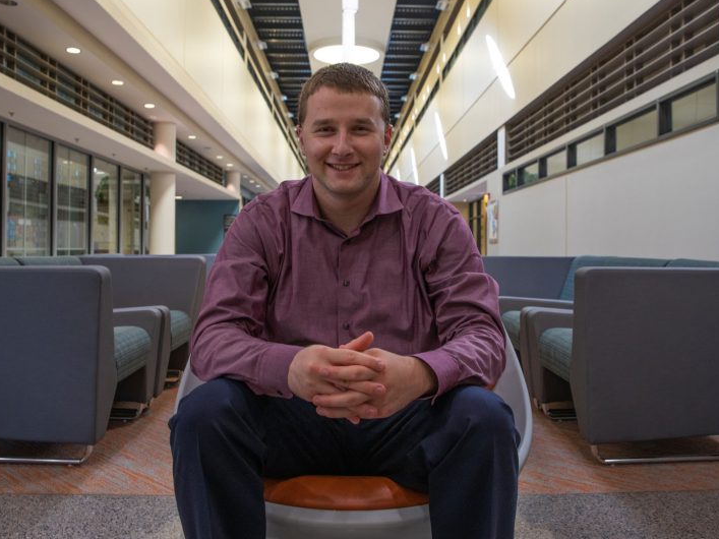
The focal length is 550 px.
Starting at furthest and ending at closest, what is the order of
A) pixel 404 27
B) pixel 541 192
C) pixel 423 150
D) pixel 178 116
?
pixel 423 150
pixel 404 27
pixel 178 116
pixel 541 192

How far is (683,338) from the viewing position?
7.17 ft

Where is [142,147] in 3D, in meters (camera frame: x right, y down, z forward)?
(-3.61, -2.04, 9.18)

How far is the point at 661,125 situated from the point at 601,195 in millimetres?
1383

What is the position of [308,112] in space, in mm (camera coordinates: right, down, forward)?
(-126, -394, 1365)

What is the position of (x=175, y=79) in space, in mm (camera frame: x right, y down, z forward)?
(-2819, -2915, 8367)

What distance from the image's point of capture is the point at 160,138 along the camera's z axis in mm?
10687

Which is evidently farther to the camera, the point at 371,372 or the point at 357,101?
the point at 357,101

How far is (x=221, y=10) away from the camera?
11717 millimetres

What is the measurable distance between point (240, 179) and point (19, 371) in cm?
1705

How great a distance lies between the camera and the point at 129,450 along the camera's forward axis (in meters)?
2.53

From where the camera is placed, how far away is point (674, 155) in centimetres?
489

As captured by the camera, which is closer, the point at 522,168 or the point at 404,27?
the point at 522,168

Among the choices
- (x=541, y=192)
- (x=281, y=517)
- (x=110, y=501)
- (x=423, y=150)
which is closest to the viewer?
(x=281, y=517)

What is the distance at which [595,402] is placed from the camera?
2.22 metres

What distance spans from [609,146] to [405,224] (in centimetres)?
581

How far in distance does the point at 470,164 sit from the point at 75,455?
492 inches

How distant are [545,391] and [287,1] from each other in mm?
13704

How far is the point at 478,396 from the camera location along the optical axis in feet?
3.41

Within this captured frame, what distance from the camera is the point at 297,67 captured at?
65.8 ft

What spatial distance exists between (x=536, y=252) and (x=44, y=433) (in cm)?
776

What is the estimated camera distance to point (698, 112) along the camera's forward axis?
182 inches

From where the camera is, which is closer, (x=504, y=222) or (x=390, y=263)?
(x=390, y=263)
